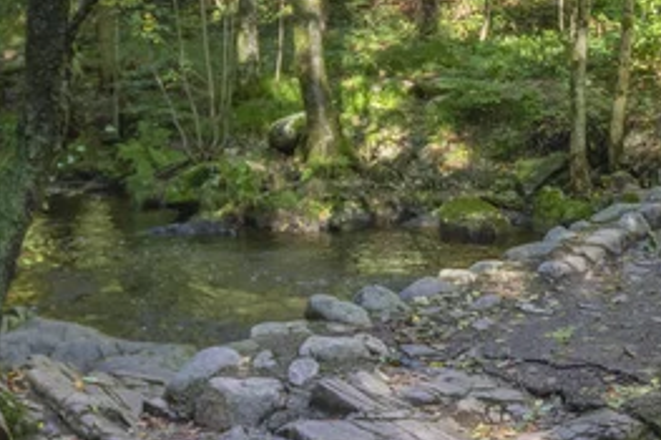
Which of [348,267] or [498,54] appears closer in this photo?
[348,267]

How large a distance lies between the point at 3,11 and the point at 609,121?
32.4 feet

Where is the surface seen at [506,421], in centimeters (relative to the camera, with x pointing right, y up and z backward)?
(89, -101, -506)

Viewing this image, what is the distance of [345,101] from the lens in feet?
55.5

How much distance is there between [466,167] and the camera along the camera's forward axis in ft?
51.0

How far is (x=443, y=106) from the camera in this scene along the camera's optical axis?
16282mm

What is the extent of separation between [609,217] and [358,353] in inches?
134

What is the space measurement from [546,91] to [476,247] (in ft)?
14.4

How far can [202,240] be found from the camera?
13683 mm

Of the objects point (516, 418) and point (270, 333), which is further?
point (270, 333)

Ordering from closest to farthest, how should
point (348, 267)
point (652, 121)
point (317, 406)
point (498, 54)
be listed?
point (317, 406)
point (348, 267)
point (652, 121)
point (498, 54)

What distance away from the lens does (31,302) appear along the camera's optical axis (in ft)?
35.5

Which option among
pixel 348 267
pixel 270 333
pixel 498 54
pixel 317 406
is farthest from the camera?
pixel 498 54

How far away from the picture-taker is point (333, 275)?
11517 millimetres

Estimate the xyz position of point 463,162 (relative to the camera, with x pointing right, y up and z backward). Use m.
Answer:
(2.09, 0.90, -15.63)

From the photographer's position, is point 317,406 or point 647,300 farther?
point 647,300

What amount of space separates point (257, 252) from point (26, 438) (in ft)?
26.8

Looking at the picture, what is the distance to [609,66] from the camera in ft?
52.5

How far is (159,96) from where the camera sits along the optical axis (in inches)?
732

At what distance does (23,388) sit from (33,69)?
1703 millimetres

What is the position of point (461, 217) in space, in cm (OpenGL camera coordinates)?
(177, 3, -1352)

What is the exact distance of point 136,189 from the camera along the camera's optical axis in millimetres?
16065

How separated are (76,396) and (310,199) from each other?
9.11 m
